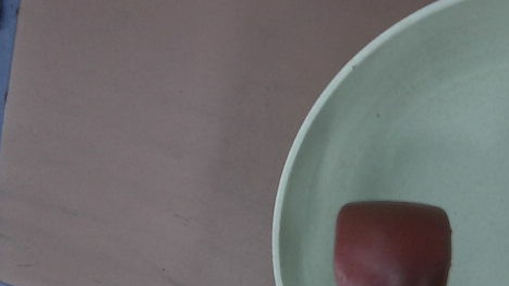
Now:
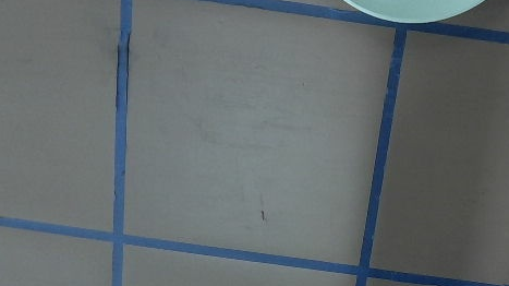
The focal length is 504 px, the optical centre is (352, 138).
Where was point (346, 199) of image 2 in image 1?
out of view
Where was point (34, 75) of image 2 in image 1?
out of view
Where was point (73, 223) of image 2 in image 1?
out of view
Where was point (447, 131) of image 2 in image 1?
out of view
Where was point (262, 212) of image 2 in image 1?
out of view
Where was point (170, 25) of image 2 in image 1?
out of view
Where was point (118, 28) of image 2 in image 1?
out of view
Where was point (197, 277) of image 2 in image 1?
out of view
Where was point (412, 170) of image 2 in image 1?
out of view
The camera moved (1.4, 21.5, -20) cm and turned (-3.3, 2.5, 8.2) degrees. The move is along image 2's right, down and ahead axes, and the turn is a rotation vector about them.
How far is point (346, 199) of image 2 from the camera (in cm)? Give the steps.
In image 1: out of view, so can't triangulate
Depth ~ 47.7 cm
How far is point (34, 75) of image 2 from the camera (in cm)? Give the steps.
In image 1: out of view, so can't triangulate
Depth ~ 45.7 cm
